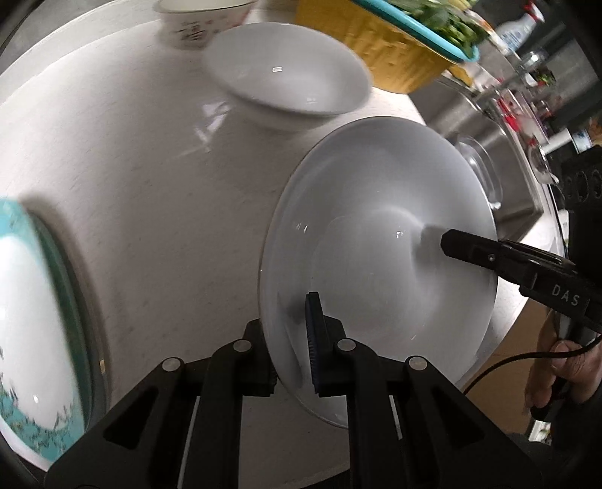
Question: Point to a smaller white dish.
Answer: x=289, y=82

Question: Tell me which of point x=272, y=96 and point x=203, y=286 is more distant from the lens. Reply in plain English.
Answer: Farther: point x=272, y=96

